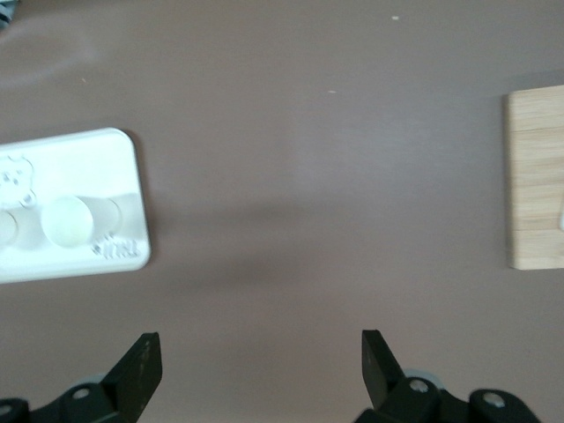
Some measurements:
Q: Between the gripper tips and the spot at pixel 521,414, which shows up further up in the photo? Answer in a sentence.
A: The gripper tips are further up in the photo.
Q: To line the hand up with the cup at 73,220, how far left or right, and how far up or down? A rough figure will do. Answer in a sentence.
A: You'd go 0.28 m to the left and 0.01 m up.
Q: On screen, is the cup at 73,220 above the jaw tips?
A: Yes.
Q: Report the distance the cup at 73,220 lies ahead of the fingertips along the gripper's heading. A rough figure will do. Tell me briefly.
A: Approx. 0.31 m.
